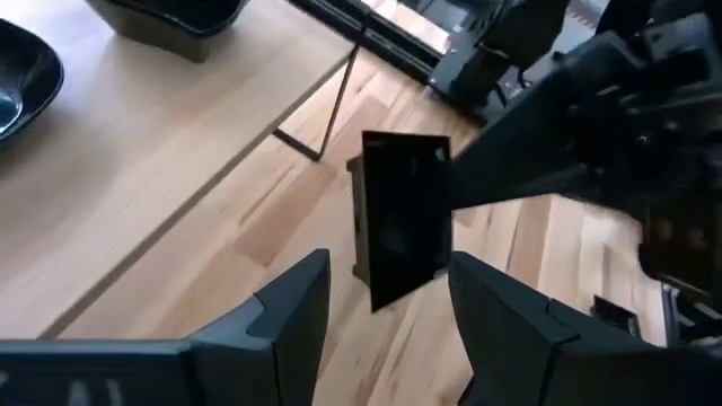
1. from the fingertips, is the black dish at column 31, row 67 under 28 cm away
Yep.
